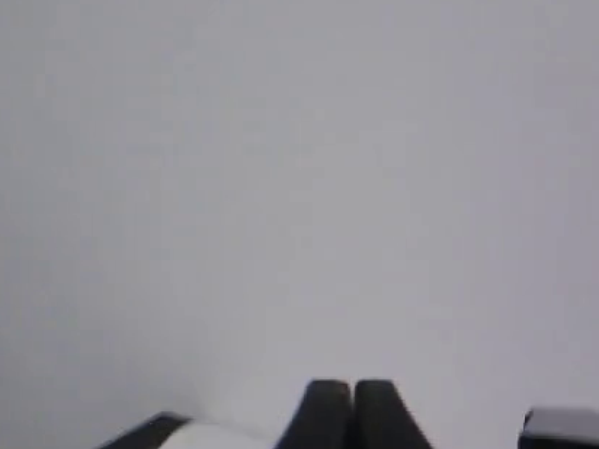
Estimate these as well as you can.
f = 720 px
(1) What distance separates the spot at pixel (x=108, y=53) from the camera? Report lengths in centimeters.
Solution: 67.3
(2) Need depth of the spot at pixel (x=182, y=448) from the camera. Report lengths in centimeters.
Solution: 68.4
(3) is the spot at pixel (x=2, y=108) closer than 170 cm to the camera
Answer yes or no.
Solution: yes
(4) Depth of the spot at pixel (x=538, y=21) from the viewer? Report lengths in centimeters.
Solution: 58.4
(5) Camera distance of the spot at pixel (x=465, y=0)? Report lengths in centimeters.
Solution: 59.3
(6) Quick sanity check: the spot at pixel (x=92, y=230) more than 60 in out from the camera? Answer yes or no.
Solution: no
